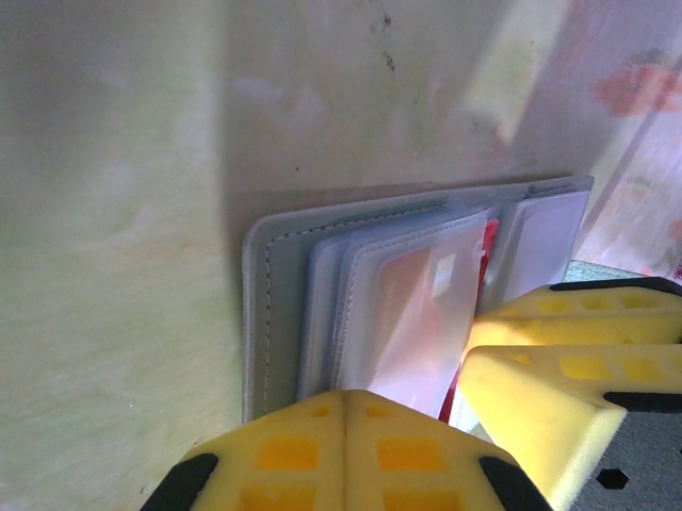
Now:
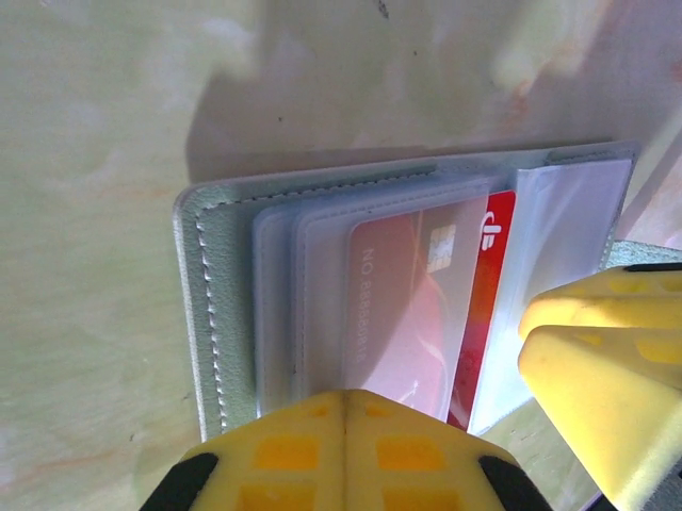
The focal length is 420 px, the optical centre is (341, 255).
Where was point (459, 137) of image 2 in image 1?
[447, 175]
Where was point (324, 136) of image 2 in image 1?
[335, 182]
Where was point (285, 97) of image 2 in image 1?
[303, 147]
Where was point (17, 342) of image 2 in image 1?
[36, 408]
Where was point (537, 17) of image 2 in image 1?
[513, 66]
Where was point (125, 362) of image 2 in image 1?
[141, 415]
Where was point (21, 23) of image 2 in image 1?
[65, 90]
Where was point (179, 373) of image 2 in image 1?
[192, 420]
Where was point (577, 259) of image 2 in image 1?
[537, 278]
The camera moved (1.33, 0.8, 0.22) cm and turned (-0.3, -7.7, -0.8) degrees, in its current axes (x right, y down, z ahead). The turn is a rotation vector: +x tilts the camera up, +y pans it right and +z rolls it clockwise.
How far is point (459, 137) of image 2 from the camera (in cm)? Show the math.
Same point in image 1: (447, 175)
Lens distortion: small
Corrected for the turn = (447, 175) rotated by (0.3, 7.7, 0.8) degrees = (511, 171)
Parallax in x = 511 - 459 = 52 px
Pixels from centre = 511 - 341 = 170 px
Depth = (focal length × move right - pixels from centre × move ahead) / parallax = (420 × 1.33 - 170 × 0.22) / 52 = (558.6 - 37.4) / 52 = 521.2 / 52 = 10.0 cm
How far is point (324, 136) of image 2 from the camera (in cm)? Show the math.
Same point in image 1: (335, 182)
Lens distortion: small
Corrected for the turn = (335, 182) rotated by (0.3, 7.7, 0.8) degrees = (393, 180)
Parallax in x = 393 - 324 = 69 px
Pixels from centre = 393 - 341 = 52 px
Depth = (focal length × move right - pixels from centre × move ahead) / parallax = (420 × 1.33 - 52 × 0.22) / 69 = (558.6 - 11.44) / 69 = 547.16 / 69 = 7.9 cm
